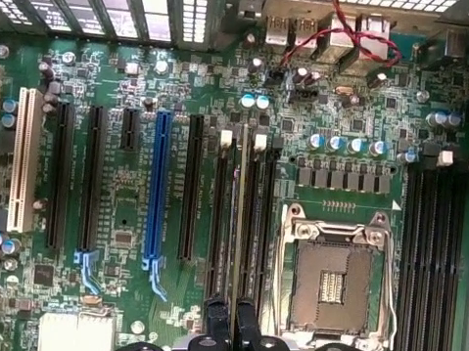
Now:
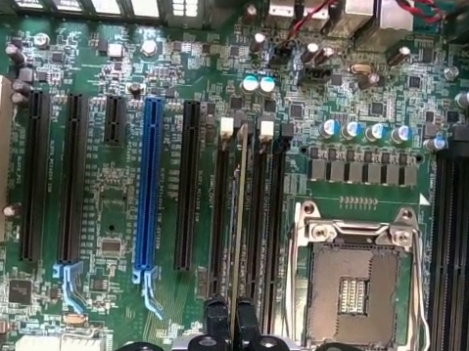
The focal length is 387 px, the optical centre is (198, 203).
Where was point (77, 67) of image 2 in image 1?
[99, 82]
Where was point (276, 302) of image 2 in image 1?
[265, 290]
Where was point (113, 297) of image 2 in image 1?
[123, 282]
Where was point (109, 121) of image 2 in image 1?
[125, 130]
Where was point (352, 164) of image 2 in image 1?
[334, 173]
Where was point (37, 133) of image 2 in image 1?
[63, 139]
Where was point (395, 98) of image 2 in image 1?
[373, 116]
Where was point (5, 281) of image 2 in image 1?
[31, 265]
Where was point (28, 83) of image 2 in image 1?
[56, 95]
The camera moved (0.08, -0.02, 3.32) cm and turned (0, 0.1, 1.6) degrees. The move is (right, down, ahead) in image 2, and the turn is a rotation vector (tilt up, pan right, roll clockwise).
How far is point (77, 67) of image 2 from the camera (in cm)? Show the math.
Match in image 1: (99, 82)
Lens distortion: small
Corrected for the turn = (99, 82) rotated by (0, -0.1, -1.6) degrees = (95, 85)
Shift in x = 95 − 77 = 18 px
Pixels from centre = 95 − 198 = -103 px
Depth = (focal length × move right − pixels from centre × move ahead) / shift = (387 × 0.08 − (-103) × 3.32) / 18 = (30.96 − (-341.96)) / 18 = 372.92 / 18 = 20.7 cm
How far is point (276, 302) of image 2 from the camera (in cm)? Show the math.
Match in image 1: (265, 290)
Lens distortion: small
Corrected for the turn = (265, 290) rotated by (0, -0.1, -1.6) degrees = (267, 288)
Shift in y = 288 − 302 = -14 px
Pixels from centre = 288 − 203 = 85 px
Depth = (focal length × move down − pixels from centre × move ahead) / shift = (387 × (-0.02) − 85 × 3.32) / (-14) = (-7.74 − 282.2) / (-14) = -289.94 / (-14) = 20.7 cm
